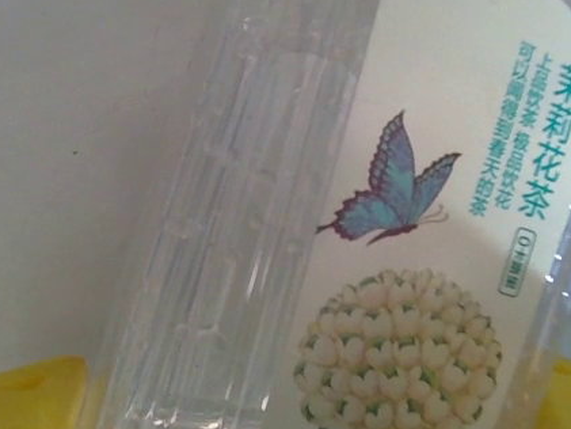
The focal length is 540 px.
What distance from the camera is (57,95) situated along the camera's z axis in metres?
0.102

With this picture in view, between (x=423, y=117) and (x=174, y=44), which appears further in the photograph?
(x=174, y=44)

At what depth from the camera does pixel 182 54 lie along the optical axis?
10.6 cm

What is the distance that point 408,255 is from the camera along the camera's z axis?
0.185ft

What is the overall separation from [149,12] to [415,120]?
7.0 cm

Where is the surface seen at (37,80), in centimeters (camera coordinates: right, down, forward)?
(-4.9, -2.6, 10.1)

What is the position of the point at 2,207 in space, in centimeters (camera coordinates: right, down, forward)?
(-5.6, -0.1, 10.3)

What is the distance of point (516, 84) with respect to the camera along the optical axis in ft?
0.191

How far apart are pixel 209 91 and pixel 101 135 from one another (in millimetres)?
23

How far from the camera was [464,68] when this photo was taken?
5.6 centimetres

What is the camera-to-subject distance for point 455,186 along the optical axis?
2.25 inches

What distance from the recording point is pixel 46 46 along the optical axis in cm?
10.1

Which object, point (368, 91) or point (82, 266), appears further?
point (82, 266)

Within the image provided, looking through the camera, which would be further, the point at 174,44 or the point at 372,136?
the point at 174,44

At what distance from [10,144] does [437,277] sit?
8.5cm

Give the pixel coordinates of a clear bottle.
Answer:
[431, 193]

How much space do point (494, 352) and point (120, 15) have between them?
0.292ft

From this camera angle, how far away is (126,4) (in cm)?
10.3
